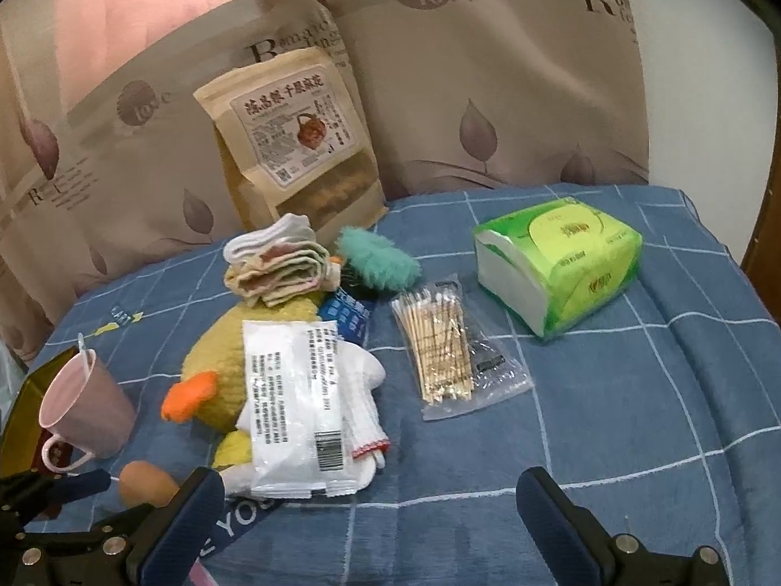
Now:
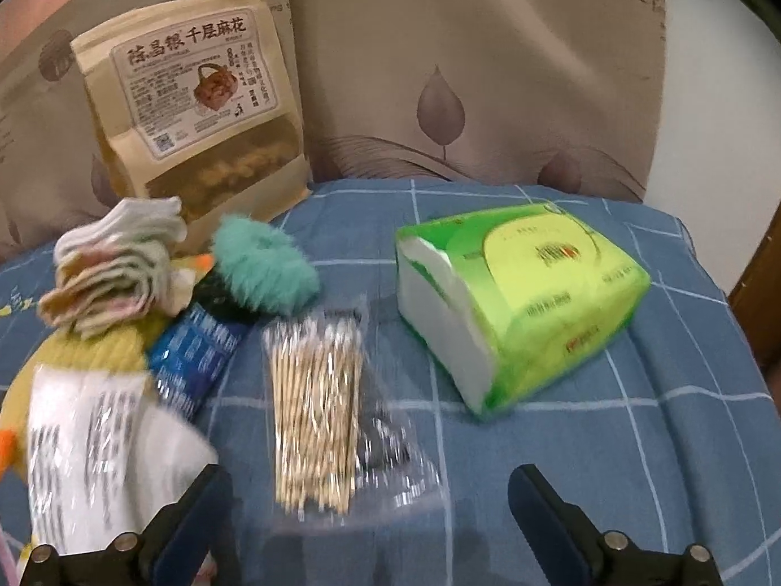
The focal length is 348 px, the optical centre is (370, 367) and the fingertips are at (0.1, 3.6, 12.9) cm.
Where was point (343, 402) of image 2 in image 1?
[458, 334]
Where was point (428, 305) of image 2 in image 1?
[501, 271]
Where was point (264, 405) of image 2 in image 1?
[401, 348]
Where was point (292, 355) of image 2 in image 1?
[419, 311]
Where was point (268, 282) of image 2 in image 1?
[390, 269]
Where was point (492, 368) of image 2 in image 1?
[545, 299]
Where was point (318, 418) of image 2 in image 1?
[443, 346]
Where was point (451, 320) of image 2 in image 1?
[517, 276]
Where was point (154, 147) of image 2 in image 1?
[278, 179]
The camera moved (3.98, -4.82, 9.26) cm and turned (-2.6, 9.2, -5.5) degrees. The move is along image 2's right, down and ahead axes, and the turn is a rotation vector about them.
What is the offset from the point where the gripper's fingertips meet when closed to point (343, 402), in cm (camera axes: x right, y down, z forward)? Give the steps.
Same point in image 1: (458, 334)
Lens distortion: small
With the camera's turn undone = (458, 334) rotated by (2.6, -9.2, 5.5) degrees = (404, 325)
Parallax in y = 325 - 402 = -77 px
Pixels from centre = 325 - 367 = -42 px
Depth = (focal length * move down - pixels from centre * move ahead) / parallax = (348 * (-4.82) - (-42) * 9.26) / (-77) = (-1677.36 - (-388.92)) / (-77) = -1288.44 / (-77) = 16.7 cm
Right of the camera = (x - centre x) * depth / focal length = (343 - 370) * 16.7 / 348 = -1.3 cm
Down from the camera = (y - centre y) * depth / focal length = (402 - 367) * 16.7 / 348 = 1.7 cm
Offset = (right, down, depth) - fingertips = (-1.3, 1.7, 16.7) - (0.1, 3.6, 12.9) = (-1.4, -1.9, 3.8) cm
Would the fingertips close on that exact spot? no
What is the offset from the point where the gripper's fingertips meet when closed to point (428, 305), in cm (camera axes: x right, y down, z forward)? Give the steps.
Same point in image 1: (501, 271)
Lens distortion: too large to triangulate
Depth by eye ~ 16.9 cm
Right of the camera = (x - centre x) * depth / focal length = (428 - 370) * 16.9 / 348 = 2.8 cm
Down from the camera = (y - centre y) * depth / focal length = (305 - 367) * 16.9 / 348 = -3.0 cm
Offset = (right, down, depth) - fingertips = (2.8, -3.0, 16.9) - (0.1, 3.6, 12.9) = (2.7, -6.6, 4.0) cm
Would the fingertips close on that exact spot? no
